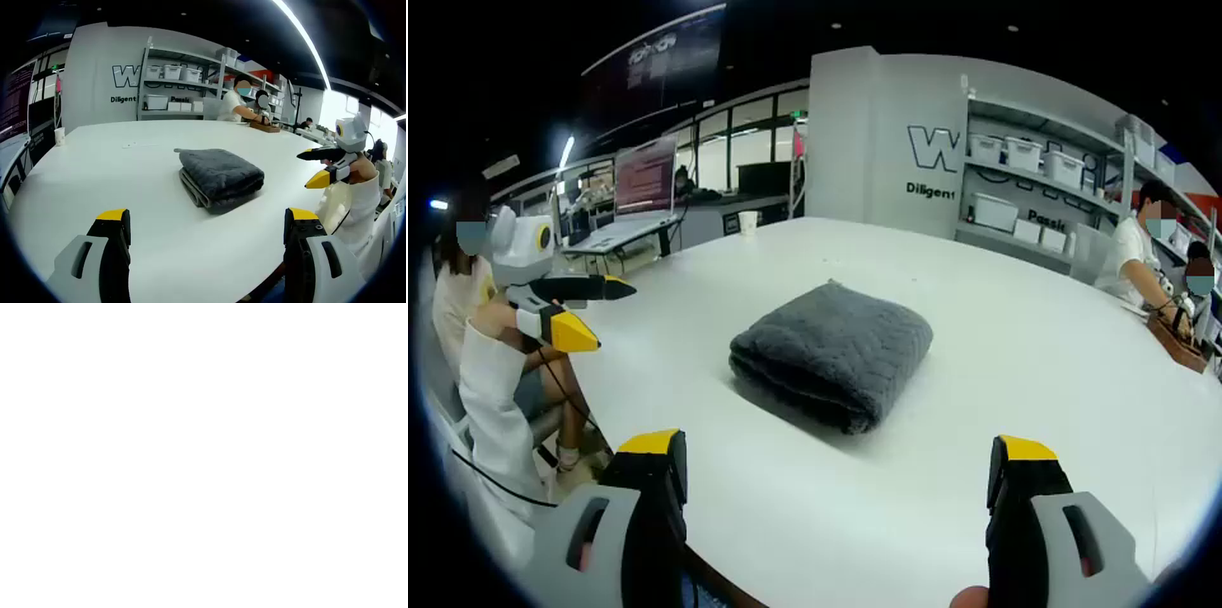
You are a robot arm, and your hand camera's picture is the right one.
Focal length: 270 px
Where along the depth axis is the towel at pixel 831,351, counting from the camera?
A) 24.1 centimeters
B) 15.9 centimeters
A) 24.1 centimeters
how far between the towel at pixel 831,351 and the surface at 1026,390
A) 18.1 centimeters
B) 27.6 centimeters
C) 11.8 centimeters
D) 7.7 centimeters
B) 27.6 centimeters
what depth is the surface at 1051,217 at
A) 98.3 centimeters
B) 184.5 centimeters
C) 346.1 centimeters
B) 184.5 centimeters
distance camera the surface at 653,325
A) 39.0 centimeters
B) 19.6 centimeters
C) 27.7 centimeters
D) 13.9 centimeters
A) 39.0 centimeters
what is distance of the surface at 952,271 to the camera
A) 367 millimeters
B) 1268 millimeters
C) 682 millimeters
C) 682 millimeters
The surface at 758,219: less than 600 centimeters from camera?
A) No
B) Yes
B) Yes
